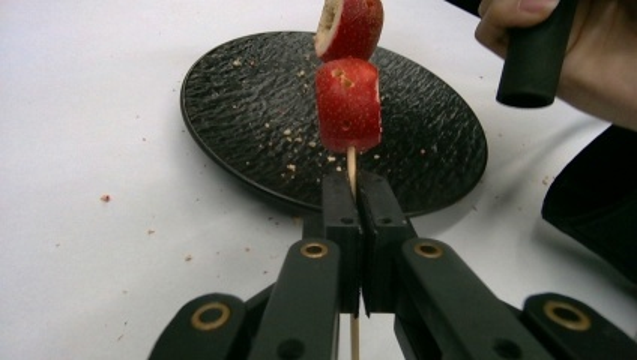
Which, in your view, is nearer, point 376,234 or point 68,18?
point 376,234

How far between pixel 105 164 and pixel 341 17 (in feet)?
0.515

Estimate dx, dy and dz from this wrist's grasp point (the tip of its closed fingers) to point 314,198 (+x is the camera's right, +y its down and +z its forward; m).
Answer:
(-0.012, 0.002, 0.048)

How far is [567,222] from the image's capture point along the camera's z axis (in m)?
0.181

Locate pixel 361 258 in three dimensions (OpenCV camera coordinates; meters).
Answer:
(0.011, 0.020, 0.081)

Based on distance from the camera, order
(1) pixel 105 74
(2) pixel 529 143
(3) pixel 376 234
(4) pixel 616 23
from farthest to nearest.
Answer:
1. (2) pixel 529 143
2. (1) pixel 105 74
3. (4) pixel 616 23
4. (3) pixel 376 234

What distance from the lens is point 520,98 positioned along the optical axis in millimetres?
150

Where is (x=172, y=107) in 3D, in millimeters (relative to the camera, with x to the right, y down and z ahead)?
(-101, -51, 224)

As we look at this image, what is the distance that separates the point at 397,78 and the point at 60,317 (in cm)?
26.8

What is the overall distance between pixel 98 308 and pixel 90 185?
0.070 metres

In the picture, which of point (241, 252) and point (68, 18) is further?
point (68, 18)

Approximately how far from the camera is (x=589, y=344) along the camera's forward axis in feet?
0.163

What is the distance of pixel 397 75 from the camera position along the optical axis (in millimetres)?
282

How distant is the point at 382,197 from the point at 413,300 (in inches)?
1.22

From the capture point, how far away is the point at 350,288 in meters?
0.079

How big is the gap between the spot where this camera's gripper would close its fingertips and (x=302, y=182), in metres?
0.064

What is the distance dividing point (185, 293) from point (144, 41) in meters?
0.235

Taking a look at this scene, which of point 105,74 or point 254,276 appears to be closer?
point 254,276

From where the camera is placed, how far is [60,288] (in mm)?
133

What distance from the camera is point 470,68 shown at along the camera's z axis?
363mm

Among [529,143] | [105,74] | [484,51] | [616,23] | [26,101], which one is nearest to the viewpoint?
[616,23]

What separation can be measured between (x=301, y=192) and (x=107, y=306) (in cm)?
9.5

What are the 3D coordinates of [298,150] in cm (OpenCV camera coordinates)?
(-1.3, -1.8, 20.0)

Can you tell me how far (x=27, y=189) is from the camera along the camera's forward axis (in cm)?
16.1

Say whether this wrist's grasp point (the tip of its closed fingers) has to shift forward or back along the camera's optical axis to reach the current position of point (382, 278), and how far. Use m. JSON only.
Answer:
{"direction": "back", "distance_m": 0.036}

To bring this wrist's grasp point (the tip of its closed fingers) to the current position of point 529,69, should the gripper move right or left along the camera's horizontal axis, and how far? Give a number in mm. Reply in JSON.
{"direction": "right", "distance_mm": 85}

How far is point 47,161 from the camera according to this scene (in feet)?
0.573
